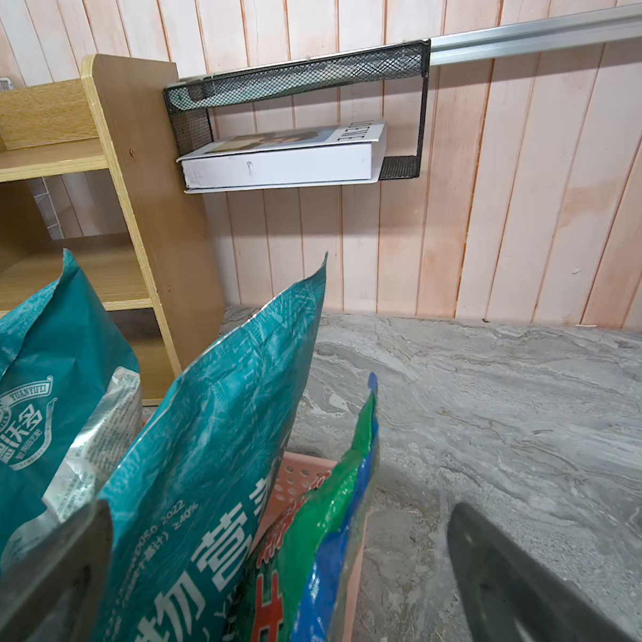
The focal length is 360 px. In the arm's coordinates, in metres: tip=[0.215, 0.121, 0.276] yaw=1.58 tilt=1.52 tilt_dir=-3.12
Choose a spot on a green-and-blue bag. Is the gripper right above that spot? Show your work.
Green-and-blue bag: at (335, 501)
Where the gripper would land: (297, 600)
Error right in the image: about 0.016 m
Error up in the image: about 0.033 m
Image right, in the arm's axes = (cos(yaw), sin(yaw)) = (cos(1.58), sin(1.58)) = (-0.009, 1.000)
Image up, in the arm's axes = (-sin(yaw), cos(yaw)) = (-1.000, -0.009)
Move = error right * image right + error up * image up = 0.016 * (-0.009, 1.000) + 0.033 * (-1.000, -0.009) = (-0.033, 0.016) m
New position = tip + move = (0.215, 0.121) + (-0.033, 0.016) = (0.182, 0.137) m
Length of the move = sqrt((-0.033)^2 + 0.016^2) = 0.037 m
Lined up (within 0.02 m)? 0.037 >= 0.02, so no
